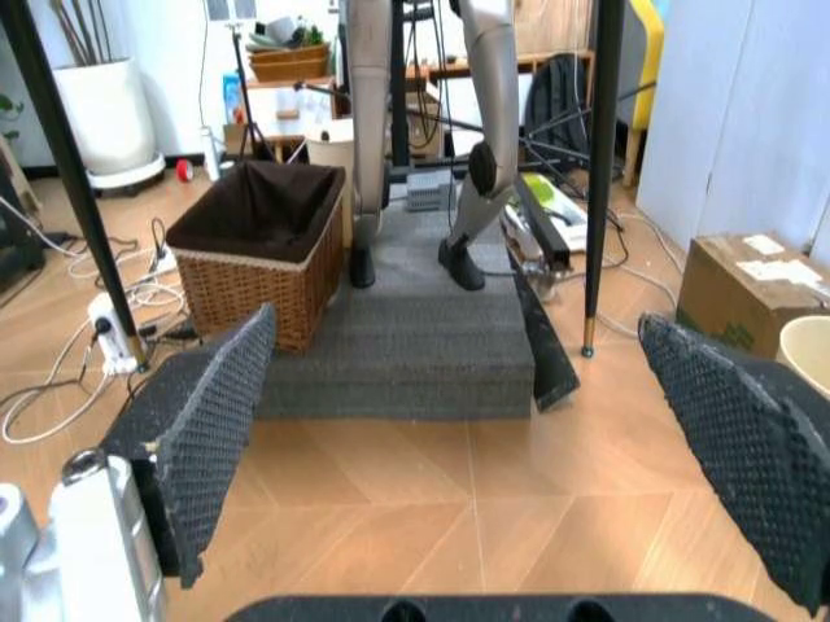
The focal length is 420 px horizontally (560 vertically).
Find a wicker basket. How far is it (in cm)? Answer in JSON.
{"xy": [226, 285], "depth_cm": 95.5}
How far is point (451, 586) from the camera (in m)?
0.71
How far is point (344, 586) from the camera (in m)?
0.72
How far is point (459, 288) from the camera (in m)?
1.18
